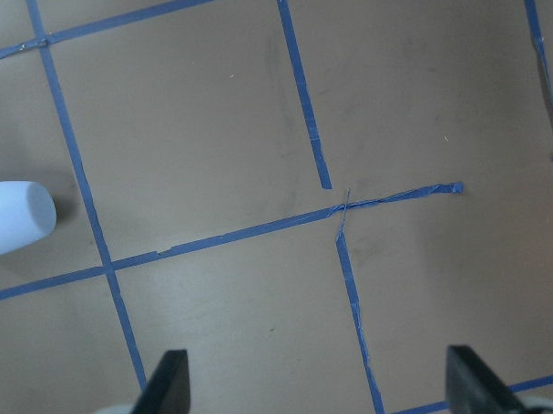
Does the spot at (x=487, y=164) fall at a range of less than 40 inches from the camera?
Yep
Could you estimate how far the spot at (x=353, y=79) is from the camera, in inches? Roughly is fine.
17 inches
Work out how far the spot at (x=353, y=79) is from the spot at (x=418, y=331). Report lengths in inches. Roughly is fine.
11 inches
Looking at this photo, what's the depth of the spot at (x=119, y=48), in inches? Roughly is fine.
17 inches
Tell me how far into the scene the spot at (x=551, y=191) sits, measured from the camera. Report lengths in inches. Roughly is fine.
17 inches
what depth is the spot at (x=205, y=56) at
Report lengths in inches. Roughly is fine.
17 inches
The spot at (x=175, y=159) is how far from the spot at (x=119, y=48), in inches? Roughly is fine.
5 inches
